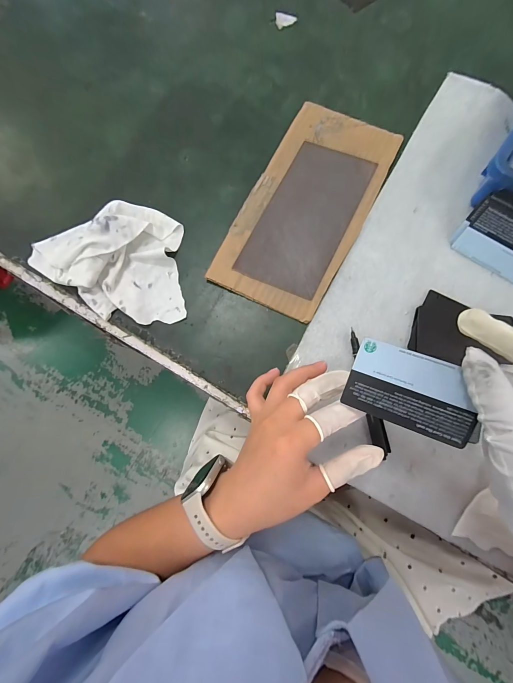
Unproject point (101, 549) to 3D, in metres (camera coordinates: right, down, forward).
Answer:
(-0.141, 0.190, 0.264)

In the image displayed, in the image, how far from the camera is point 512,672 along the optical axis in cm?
82.8

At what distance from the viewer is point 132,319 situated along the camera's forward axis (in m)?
0.326

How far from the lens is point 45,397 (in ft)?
3.458

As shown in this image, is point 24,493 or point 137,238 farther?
point 24,493

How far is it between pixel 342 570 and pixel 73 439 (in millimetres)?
1027

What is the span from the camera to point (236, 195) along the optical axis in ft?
1.159

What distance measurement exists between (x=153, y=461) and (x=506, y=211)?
3.593 feet

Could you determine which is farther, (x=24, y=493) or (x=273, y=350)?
(x=24, y=493)

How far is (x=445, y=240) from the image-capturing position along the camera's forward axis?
1.104 feet

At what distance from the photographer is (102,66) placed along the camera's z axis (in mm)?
399

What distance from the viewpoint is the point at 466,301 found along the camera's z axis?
0.319m

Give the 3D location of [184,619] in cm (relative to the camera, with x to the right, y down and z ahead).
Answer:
(-4.7, 17.9, 18.7)

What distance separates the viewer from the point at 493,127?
0.353 m

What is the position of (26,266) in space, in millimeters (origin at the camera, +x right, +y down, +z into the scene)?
(-273, -89, 344)

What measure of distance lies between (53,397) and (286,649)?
3.795ft

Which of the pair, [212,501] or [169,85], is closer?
[212,501]

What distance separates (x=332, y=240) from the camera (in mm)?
337

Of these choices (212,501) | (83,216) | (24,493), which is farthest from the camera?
(24,493)

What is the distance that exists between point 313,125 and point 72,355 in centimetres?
111.9

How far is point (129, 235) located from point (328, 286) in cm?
23.4

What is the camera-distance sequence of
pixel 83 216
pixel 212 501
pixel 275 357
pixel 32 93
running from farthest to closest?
pixel 32 93 → pixel 83 216 → pixel 275 357 → pixel 212 501

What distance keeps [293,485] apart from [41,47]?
2.096 ft
